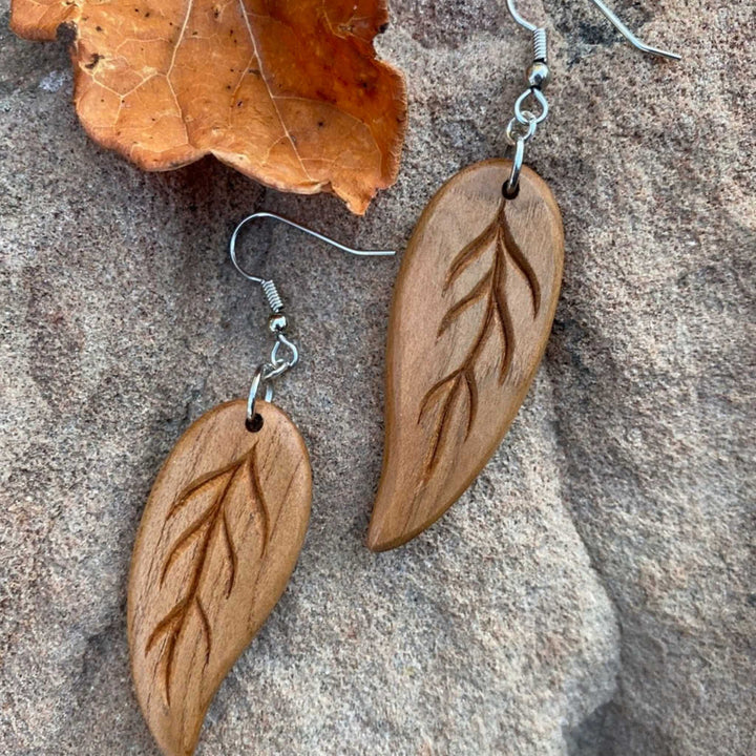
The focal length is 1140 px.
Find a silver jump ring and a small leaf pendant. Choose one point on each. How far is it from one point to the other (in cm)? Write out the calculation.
Silver jump ring: pixel (254, 393), depth ≈ 13.8 cm
Small leaf pendant: pixel (462, 339), depth ≈ 13.4 cm
Offset in the image plane ≈ 2.6 cm
Depth offset = 13.8 − 13.4 = 0.4 cm
Distance = √(offset in the image plane² + depth offset²) = √(2.6² + 0.4²) = 2.6 cm
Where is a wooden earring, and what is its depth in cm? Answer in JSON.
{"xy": [215, 540], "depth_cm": 13.5}
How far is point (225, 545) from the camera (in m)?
0.135
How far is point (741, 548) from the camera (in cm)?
13.3
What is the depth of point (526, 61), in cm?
13.7
